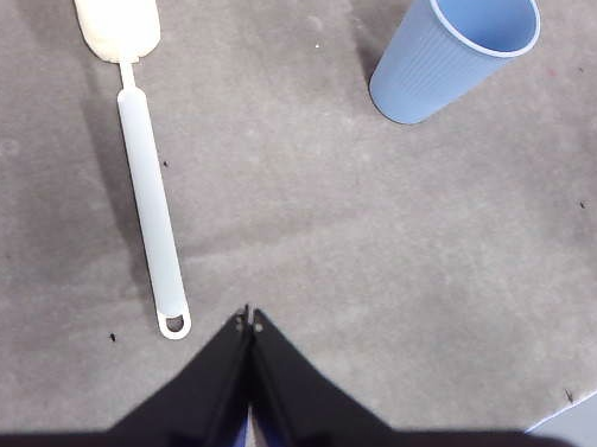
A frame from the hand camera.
Query: Working left-to-right across the frame, which of the handle and the cup gets handled last, the handle or the cup?
Result: The cup
Query: If someone at the camera is told to take the rightmost of the two, which do they pick, the cup or the handle?
Result: The cup
